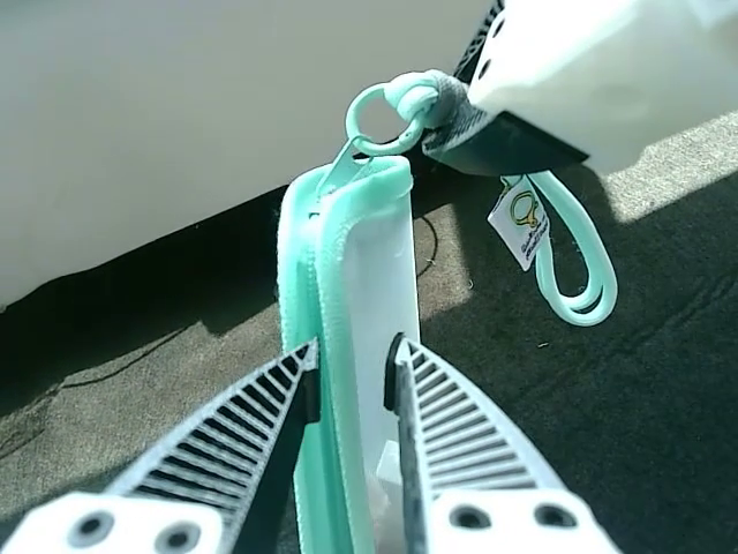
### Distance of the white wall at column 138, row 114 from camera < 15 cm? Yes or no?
no

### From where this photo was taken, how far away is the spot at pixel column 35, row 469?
approximately 40.0 cm

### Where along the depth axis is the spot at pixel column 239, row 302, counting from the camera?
approximately 46.3 cm

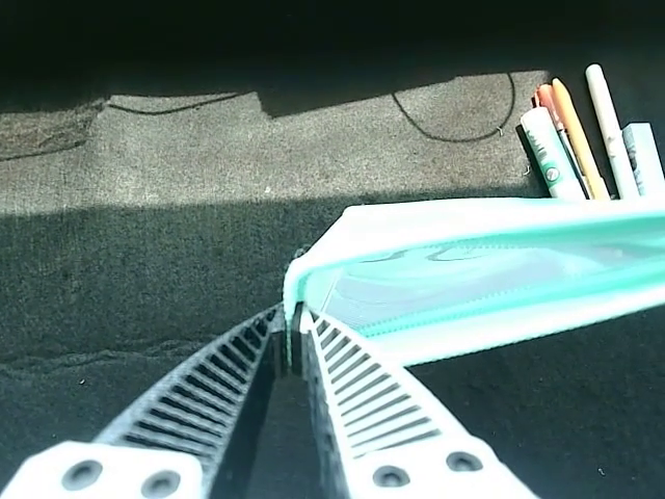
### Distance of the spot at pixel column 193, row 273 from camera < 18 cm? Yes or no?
no

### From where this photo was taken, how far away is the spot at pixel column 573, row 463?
approximately 29.2 cm

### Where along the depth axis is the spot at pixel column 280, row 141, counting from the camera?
approximately 36.4 cm

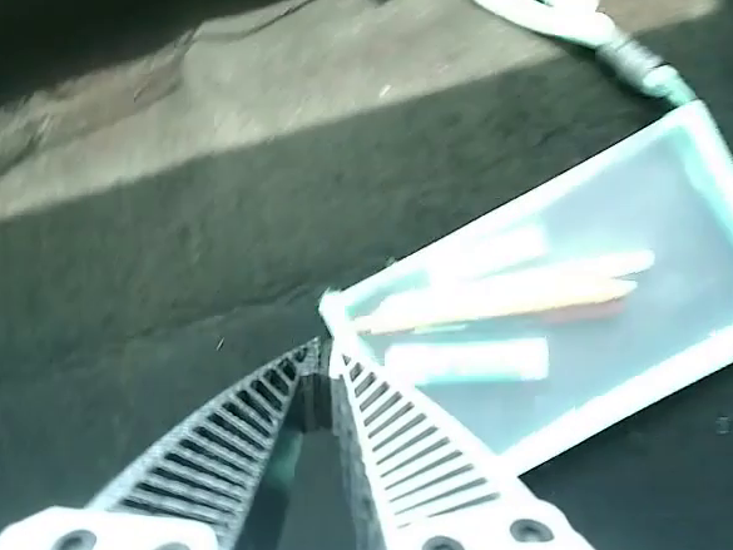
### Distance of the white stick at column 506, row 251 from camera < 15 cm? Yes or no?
no

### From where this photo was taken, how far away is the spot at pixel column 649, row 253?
approximately 29.8 cm

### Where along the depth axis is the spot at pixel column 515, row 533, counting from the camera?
approximately 7.7 cm

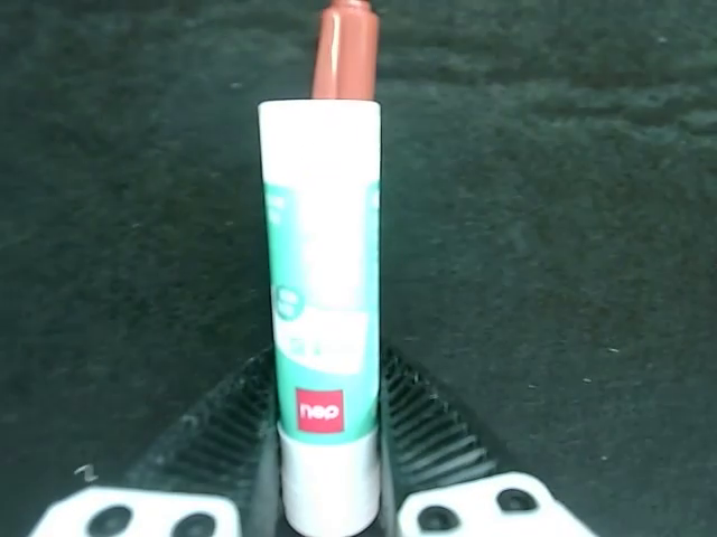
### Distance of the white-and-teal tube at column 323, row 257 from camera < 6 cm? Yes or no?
no

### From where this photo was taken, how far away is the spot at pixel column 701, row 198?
approximately 13.8 cm

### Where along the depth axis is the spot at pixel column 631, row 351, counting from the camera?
approximately 14.4 cm

